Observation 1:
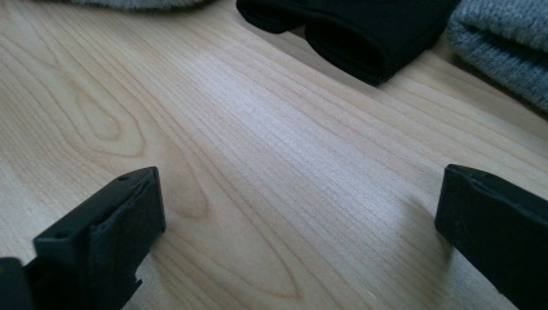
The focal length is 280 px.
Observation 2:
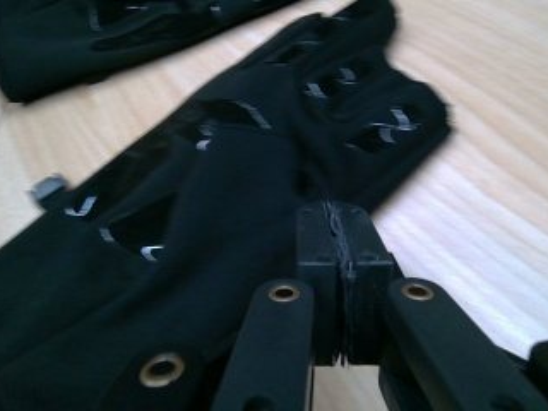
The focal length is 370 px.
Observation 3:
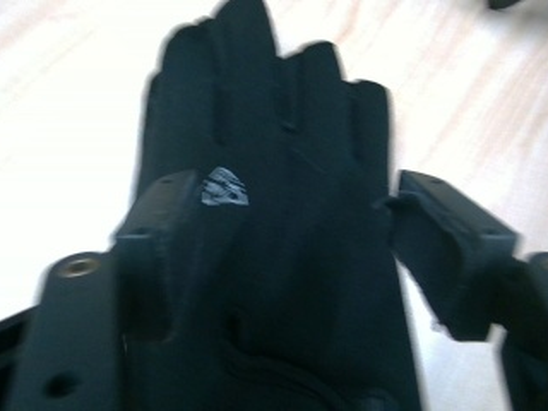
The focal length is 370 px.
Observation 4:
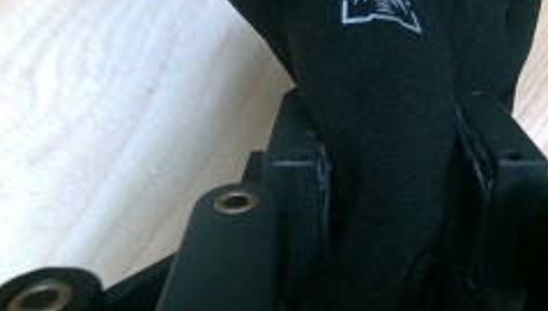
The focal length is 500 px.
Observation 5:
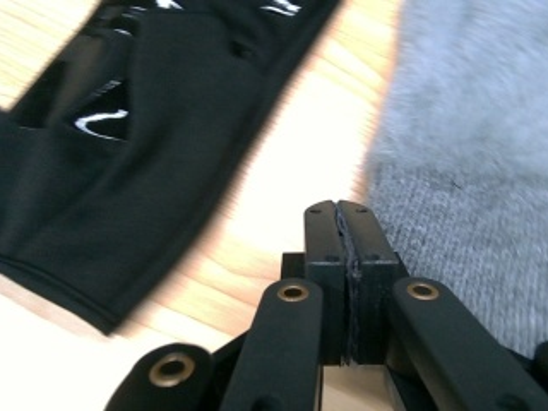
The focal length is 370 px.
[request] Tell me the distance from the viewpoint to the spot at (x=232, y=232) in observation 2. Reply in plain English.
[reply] The spot at (x=232, y=232) in observation 2 has a depth from the camera of 124 millimetres.
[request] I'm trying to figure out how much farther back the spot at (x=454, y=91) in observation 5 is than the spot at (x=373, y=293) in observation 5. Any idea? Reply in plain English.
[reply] Taking the spot at (x=373, y=293) in observation 5 as the reference, the spot at (x=454, y=91) in observation 5 is farther away by 69 millimetres.
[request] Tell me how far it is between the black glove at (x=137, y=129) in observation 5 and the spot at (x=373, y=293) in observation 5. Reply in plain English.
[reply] The straight-line distance between the black glove at (x=137, y=129) in observation 5 and the spot at (x=373, y=293) in observation 5 is 105 millimetres.
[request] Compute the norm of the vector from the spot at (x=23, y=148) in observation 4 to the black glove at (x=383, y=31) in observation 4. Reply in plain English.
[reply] The segment joining the spot at (x=23, y=148) in observation 4 and the black glove at (x=383, y=31) in observation 4 has a length of 133 millimetres.
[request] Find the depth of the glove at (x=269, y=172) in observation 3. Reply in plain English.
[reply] The z-distance from the camera to the glove at (x=269, y=172) in observation 3 is 156 millimetres.
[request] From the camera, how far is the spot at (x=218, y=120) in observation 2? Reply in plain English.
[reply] The picture puts the spot at (x=218, y=120) in observation 2 at a depth of 149 millimetres.
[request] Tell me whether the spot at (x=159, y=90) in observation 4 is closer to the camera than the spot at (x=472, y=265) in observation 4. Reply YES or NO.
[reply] NO
